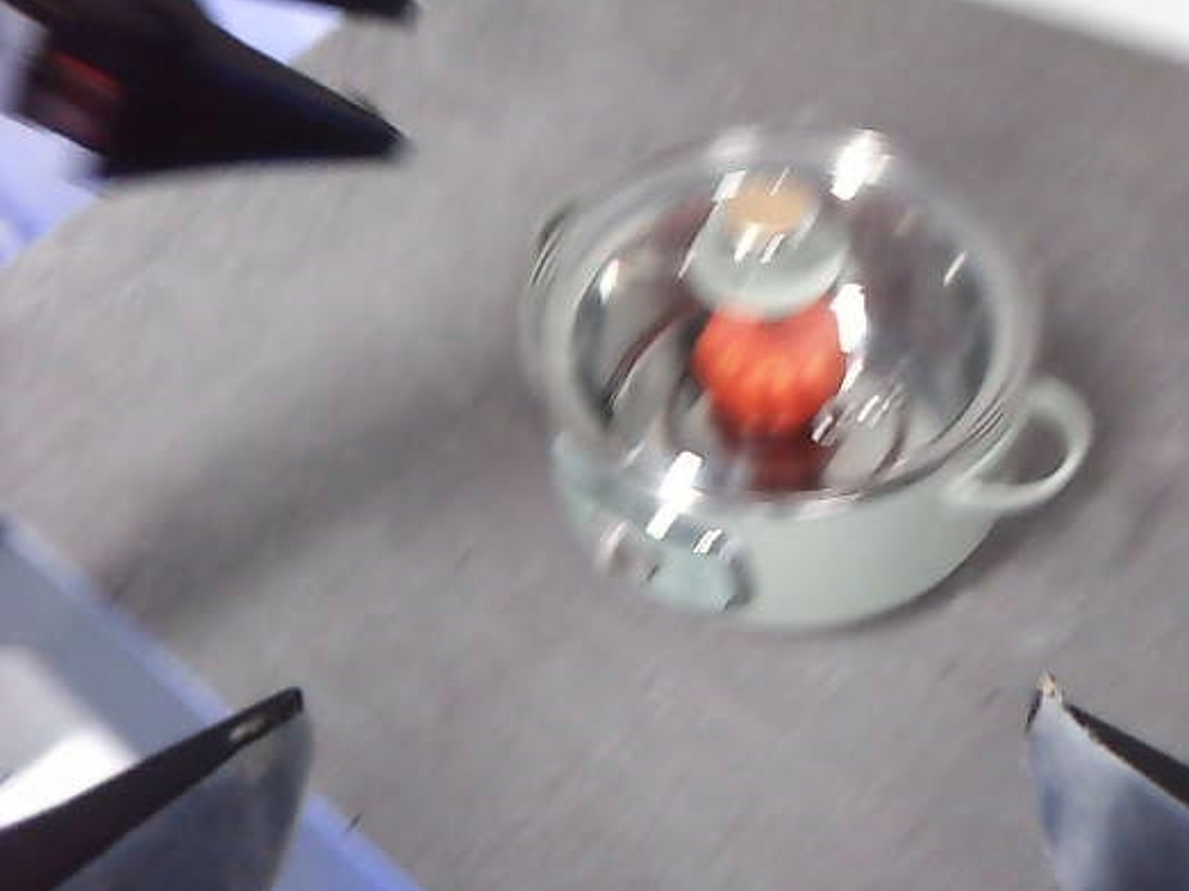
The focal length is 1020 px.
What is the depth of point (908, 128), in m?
0.740
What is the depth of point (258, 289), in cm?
73.6
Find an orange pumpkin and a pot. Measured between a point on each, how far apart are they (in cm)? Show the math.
Orange pumpkin: at (769, 371), depth ~ 51.0 cm
Pot: at (837, 573), depth ~ 47.1 cm
Difference across the image ~ 10.3 cm
Depth difference = 51.0 - 47.1 = 3.9 cm
Straight-line distance = sqrt(difference across the image**2 + depth difference**2) = sqrt(10.3**2 + 3.9**2) = 11.0 cm
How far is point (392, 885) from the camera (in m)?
0.507
